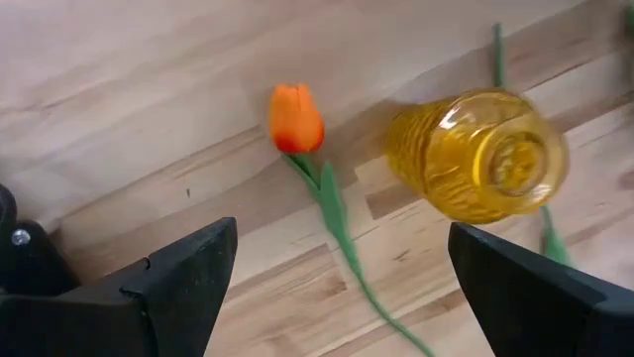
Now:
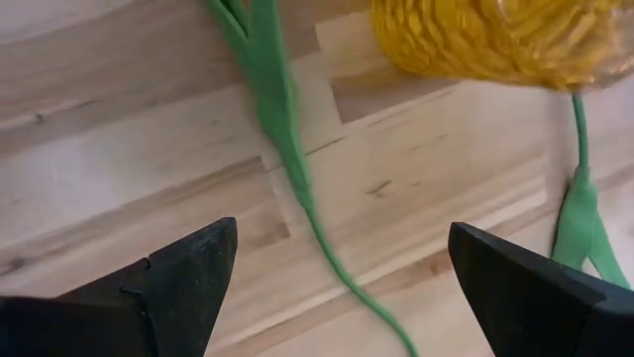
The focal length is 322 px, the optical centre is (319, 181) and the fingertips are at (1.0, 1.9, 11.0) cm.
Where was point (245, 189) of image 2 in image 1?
[319, 262]
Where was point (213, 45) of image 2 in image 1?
[299, 187]
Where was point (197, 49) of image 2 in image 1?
[291, 190]
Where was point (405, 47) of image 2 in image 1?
[402, 175]
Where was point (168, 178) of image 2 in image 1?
[277, 260]
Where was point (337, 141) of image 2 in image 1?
[372, 230]
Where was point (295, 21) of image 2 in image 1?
[343, 167]
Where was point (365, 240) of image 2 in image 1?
[395, 289]
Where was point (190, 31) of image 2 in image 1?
[286, 183]
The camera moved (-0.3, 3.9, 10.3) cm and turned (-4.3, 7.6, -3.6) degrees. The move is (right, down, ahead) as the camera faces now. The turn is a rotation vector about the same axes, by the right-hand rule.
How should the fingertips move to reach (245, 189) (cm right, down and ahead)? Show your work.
Match in image 1: (319, 262)
Lens distortion: small
Without the rotation = (319, 262) rotated by (4.3, -7.6, 3.6) degrees = (272, 236)
Disparity in y = 236 − 189 = 47 px
Pixels from centre = 236 − 181 = 55 px
Depth = (focal length × move down − pixels from centre × move ahead) / disparity = (322 × 3.9 − 55 × 10.3) / 47 = (1255.8 − 566.5) / 47 = 689.3 / 47 = 14.7 cm
Right of the camera = (x − centre x) × depth / focal length = (245 − 319) × 14.7 / 322 = -3.4 cm
Down from the camera = (y − centre y) × depth / focal length = (189 − 181) × 14.7 / 322 = 0.4 cm
Offset = (right, down, depth) − fingertips = (-3.4, 0.4, 14.7) − (1.0, 1.9, 11.0) = (-4.4, -1.5, 3.7) cm
If I closed now, would that point be between the fingertips? no
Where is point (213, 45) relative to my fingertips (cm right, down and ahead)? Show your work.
Match in image 1: (299, 187)
Lens distortion: small
Without the rotation = (299, 187) rotated by (4.3, -7.6, 3.6) degrees = (256, 160)
Disparity in y = 160 − 45 = 115 px
Pixels from centre = 160 − 181 = -21 px
Depth = (focal length × move down − pixels from centre × move ahead) / disparity = (322 × 3.9 − (-21) × 10.3) / 115 = (1255.8 − (-216.3)) / 115 = 1472.1 / 115 = 12.8 cm
Right of the camera = (x − centre x) × depth / focal length = (213 − 319) × 12.8 / 322 = -4.2 cm
Down from the camera = (y − centre y) × depth / focal length = (45 − 181) × 12.8 / 322 = -5.4 cm
Offset = (right, down, depth) − fingertips = (-4.2, -5.4, 12.8) − (1.0, 1.9, 11.0) = (-5.2, -7.3, 1.8) cm
If I closed now, would that point be between the fingertips? no
